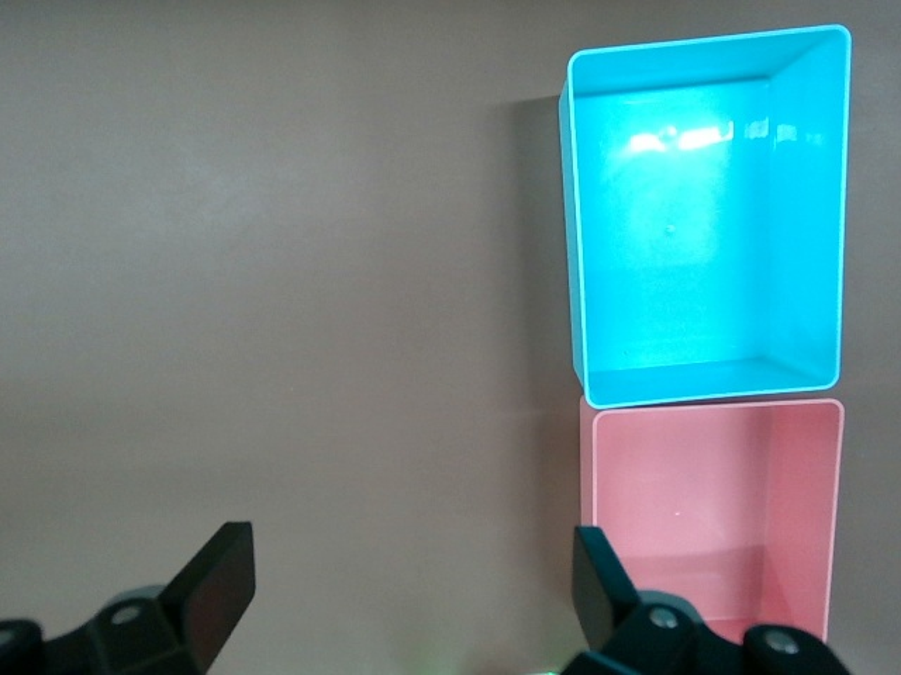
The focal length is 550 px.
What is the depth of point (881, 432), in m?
0.62
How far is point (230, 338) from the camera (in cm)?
61.2
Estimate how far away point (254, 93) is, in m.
0.57
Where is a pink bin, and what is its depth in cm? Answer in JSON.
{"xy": [711, 498], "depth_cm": 63.7}
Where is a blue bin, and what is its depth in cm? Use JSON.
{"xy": [706, 146], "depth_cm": 57.1}
